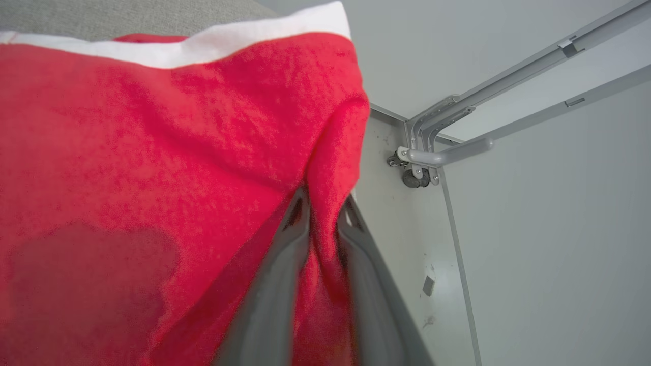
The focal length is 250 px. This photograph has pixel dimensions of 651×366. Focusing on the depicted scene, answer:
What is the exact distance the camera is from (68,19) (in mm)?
124

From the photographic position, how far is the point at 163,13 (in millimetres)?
158

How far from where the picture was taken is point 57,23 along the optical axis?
0.121 metres
